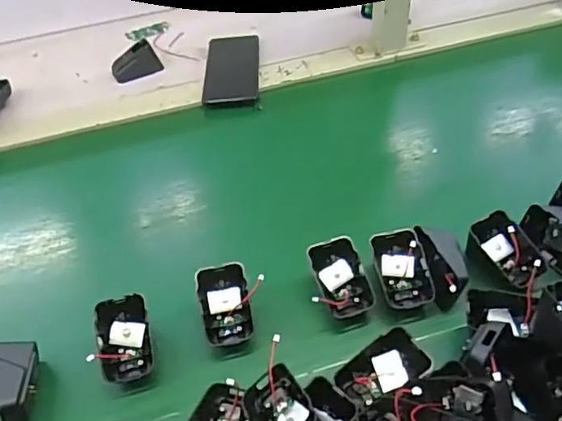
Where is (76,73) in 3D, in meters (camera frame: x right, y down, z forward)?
(-0.301, -0.202, 0.799)

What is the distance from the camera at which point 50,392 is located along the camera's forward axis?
18.06 inches

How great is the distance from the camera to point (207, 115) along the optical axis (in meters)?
0.730

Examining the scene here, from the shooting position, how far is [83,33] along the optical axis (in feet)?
2.912

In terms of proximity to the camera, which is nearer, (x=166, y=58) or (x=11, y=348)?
(x=11, y=348)

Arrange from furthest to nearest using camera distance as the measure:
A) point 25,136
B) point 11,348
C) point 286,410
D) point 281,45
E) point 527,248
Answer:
point 281,45 > point 25,136 > point 527,248 > point 11,348 > point 286,410

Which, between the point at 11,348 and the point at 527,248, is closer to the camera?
the point at 11,348

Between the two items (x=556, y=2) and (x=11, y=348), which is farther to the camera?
(x=556, y=2)

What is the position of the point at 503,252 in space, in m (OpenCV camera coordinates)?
(0.202, 0.038, 0.503)

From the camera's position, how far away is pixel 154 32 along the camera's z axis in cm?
86.9

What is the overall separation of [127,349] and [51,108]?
422mm

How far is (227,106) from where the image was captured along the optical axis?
71.8cm

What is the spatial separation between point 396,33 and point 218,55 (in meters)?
0.255

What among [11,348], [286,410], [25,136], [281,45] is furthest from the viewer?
[281,45]

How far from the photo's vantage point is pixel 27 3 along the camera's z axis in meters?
0.959

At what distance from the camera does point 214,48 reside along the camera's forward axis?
2.653 ft

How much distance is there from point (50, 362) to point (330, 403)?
0.835ft

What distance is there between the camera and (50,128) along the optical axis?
708 mm

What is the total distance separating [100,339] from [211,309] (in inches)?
3.76

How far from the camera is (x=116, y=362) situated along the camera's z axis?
0.454 meters

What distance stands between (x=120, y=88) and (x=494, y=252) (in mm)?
539

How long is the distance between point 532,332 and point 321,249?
0.180 metres

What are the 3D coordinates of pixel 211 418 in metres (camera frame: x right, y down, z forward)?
(-0.052, 0.156, 0.408)
